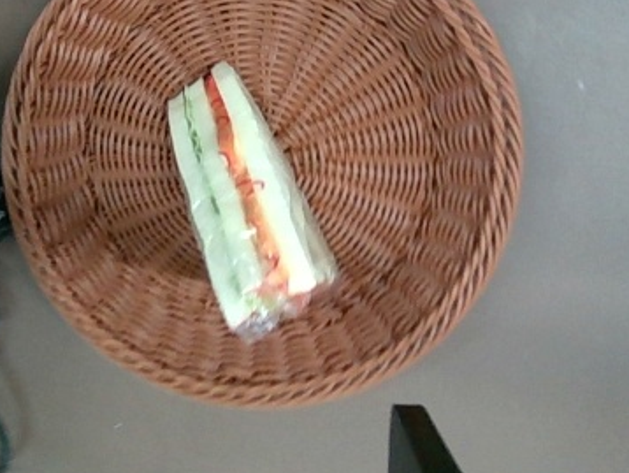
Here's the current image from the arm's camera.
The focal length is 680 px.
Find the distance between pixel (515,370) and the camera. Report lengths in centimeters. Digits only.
48.3
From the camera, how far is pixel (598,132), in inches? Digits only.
17.2
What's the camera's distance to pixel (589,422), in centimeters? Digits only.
49.5
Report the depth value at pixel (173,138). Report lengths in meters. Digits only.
0.384
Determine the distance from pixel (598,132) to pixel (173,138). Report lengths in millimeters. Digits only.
262
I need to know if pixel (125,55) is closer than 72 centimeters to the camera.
yes
